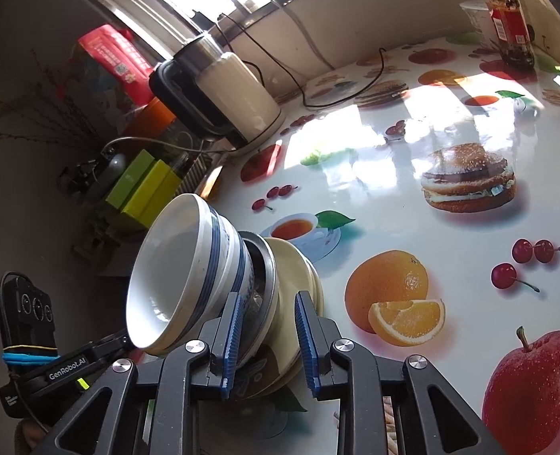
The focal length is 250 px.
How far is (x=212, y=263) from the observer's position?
0.380ft

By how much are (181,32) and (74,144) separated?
0.578 metres

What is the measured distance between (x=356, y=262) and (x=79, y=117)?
96.8 centimetres

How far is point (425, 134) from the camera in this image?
21.6 cm

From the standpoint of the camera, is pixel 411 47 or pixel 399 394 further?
pixel 411 47

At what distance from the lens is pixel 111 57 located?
1.302ft

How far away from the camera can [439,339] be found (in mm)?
118

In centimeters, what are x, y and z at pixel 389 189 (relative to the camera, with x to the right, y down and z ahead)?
(10.1, -3.5, 20.9)

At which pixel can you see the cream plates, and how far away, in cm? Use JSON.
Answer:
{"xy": [294, 279], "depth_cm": 17.3}

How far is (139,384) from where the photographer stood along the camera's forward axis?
0.057m

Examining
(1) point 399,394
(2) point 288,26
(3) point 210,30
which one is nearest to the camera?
(1) point 399,394

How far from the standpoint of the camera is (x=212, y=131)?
36.1 cm

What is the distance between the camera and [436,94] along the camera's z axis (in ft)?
0.777

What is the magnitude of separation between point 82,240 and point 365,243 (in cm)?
106.4

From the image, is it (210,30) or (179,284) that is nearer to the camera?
(179,284)

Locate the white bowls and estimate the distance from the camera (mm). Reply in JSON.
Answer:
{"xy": [182, 267], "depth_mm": 165}

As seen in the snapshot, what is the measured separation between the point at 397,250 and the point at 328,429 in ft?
0.459

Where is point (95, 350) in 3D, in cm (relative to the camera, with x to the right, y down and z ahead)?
(-12.7, 8.5, 11.8)

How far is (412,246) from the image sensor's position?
6.56 inches

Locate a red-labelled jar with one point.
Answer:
(505, 20)
